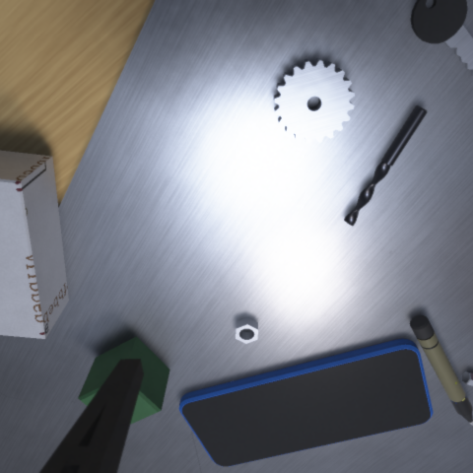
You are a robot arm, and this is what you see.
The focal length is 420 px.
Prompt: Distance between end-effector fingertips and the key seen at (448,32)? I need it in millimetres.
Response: 149mm

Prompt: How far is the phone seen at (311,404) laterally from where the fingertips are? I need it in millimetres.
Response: 25mm to the right

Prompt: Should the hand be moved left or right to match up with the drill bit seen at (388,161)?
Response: right

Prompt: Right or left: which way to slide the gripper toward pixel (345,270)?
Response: right

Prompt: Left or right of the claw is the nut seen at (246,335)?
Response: left

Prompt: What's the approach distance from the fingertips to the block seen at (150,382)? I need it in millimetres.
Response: 101mm

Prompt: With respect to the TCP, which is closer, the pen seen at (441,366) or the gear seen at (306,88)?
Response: the gear

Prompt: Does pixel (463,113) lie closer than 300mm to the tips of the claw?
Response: yes

